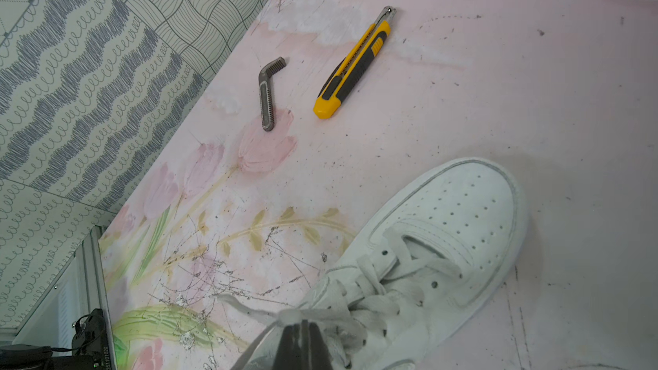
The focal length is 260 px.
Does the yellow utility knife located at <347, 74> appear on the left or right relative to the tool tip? right
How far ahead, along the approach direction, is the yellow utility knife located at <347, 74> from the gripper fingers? 11.3 in
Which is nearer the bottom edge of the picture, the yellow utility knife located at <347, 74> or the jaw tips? the jaw tips
